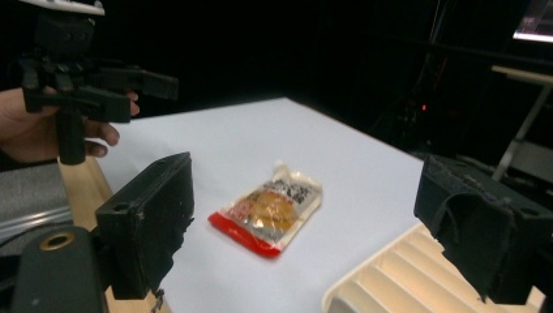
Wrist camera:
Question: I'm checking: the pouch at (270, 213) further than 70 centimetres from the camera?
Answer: no

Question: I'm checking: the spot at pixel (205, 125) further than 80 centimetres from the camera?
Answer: no

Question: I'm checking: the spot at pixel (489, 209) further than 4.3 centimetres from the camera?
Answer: yes

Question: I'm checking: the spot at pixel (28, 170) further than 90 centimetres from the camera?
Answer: yes

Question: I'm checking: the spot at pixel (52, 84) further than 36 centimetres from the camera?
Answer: no

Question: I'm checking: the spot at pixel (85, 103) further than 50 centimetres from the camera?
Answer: no

